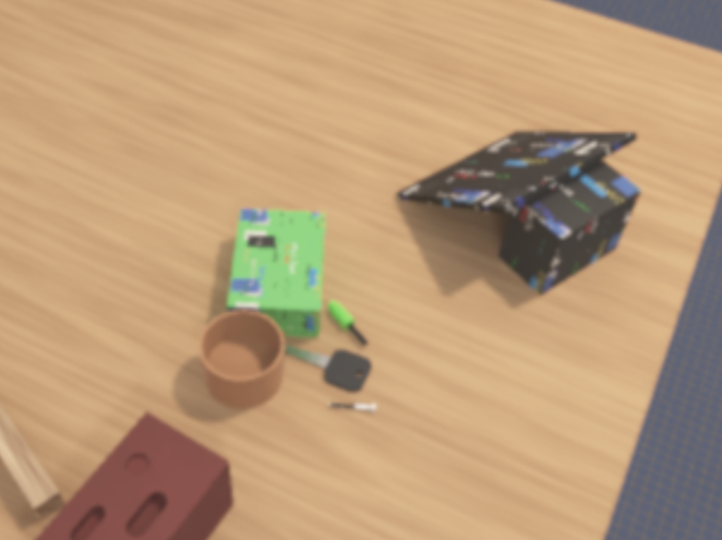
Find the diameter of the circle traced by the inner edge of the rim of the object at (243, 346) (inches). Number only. 2
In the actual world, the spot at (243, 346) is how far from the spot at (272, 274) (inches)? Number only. 2
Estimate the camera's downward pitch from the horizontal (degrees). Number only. 50
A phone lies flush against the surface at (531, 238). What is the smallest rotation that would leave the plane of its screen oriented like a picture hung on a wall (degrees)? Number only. 0
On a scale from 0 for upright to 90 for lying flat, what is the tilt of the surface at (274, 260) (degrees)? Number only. 90
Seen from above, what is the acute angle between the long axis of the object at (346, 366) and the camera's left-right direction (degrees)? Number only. 22
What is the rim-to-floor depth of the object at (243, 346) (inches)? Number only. 1
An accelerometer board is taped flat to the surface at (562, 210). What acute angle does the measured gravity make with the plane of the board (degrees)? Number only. 90
